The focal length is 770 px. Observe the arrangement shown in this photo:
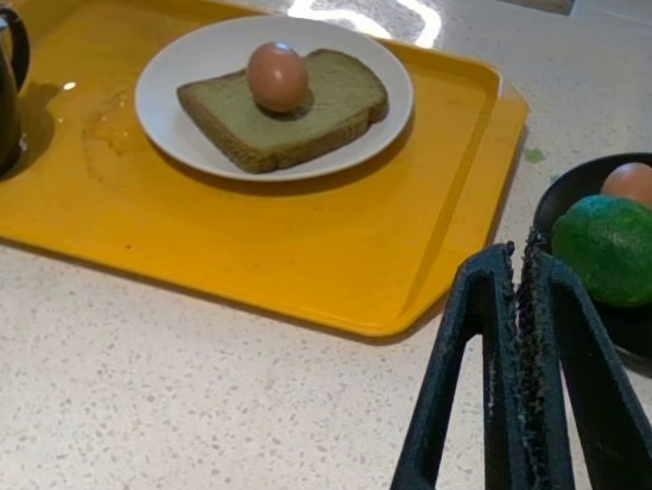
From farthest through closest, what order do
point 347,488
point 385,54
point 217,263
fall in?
point 385,54 > point 217,263 > point 347,488

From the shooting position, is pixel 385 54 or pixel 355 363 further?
pixel 385 54

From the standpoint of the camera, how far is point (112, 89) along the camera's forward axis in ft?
2.056

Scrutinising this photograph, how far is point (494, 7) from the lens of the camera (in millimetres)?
718

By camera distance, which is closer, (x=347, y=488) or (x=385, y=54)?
(x=347, y=488)

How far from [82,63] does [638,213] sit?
0.447 meters

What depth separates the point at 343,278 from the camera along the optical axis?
1.609 ft

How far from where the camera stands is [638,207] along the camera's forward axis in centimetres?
43.4

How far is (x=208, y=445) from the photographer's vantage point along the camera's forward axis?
411 mm

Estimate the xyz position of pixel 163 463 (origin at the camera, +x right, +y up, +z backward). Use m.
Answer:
(-0.083, -0.114, -0.405)

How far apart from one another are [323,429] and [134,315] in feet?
0.453

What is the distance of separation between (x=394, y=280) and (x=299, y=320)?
0.220 feet

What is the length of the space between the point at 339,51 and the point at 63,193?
0.762 feet

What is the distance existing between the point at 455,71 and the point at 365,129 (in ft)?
0.384

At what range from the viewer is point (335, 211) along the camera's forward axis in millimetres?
533

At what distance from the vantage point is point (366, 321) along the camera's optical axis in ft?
1.522

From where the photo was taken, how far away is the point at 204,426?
0.419 metres

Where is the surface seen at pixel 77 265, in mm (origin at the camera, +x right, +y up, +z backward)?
(-151, -14, -501)

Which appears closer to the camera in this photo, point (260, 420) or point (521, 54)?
point (260, 420)

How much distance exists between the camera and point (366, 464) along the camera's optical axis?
1.309ft

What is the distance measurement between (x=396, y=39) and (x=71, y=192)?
11.86 inches

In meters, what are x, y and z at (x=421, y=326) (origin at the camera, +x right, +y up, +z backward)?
(0.058, -0.050, -0.458)

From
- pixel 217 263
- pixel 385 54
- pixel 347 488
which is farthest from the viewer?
pixel 385 54
